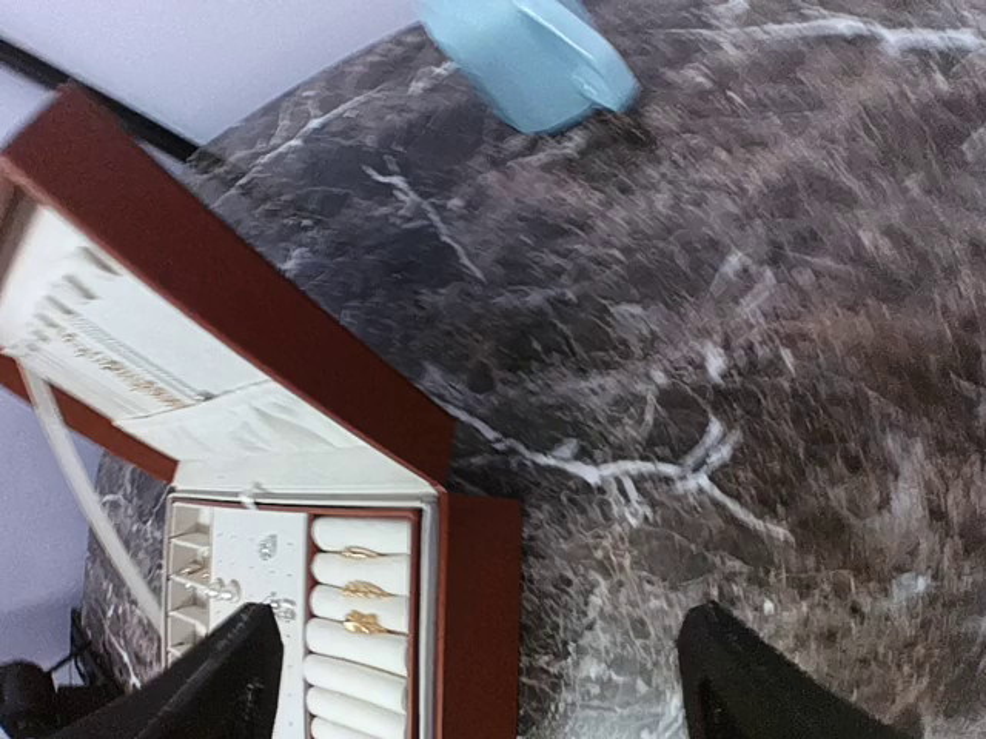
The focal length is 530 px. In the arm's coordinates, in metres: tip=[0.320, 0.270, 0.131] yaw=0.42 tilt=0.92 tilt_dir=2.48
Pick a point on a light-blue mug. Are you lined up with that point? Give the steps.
Light-blue mug: at (535, 57)
Going straight down, the gripper lands at: (645, 586)
Gap right in the picture ≈ -0.011 m
Gap up in the picture ≈ 0.246 m
Picture right, in the arm's axes = (cos(yaw), sin(yaw)) = (cos(0.42), sin(0.42)) = (0.913, 0.408)
Picture up, in the arm's axes = (-sin(yaw), cos(yaw)) = (-0.408, 0.913)
Move = gap right × picture right + gap up × picture up = -0.011 × (0.913, 0.408) + 0.246 × (-0.408, 0.913) = (-0.110, 0.220) m
Target = tip + move = (0.320, 0.270) + (-0.110, 0.220) = (0.210, 0.490) m
Distance to move = √((-0.110)² + 0.220²) = 0.246 m
Lined up (within 0.02 m)? 0.246 ≥ 0.02, so no
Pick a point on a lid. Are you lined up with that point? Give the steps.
Lid: at (187, 354)
Going straight down, the gripper lands at: (645, 586)
Gap right in the picture ≈ -0.124 m
Gap up in the picture ≈ 0.081 m
Picture right, in the arm's axes = (cos(yaw), sin(yaw)) = (cos(0.42), sin(0.42)) = (0.913, 0.408)
Picture up, in the arm's axes = (-sin(yaw), cos(yaw)) = (-0.408, 0.913)
Move = gap right × picture right + gap up × picture up = -0.124 × (0.913, 0.408) + 0.081 × (-0.408, 0.913) = (-0.146, 0.023) m
Target = tip + move = (0.320, 0.270) + (-0.146, 0.023) = (0.174, 0.293) m
Distance to move = √((-0.146)² + 0.023²) = 0.148 m
Lined up (within 0.02 m)? 0.148 ≥ 0.02, so no
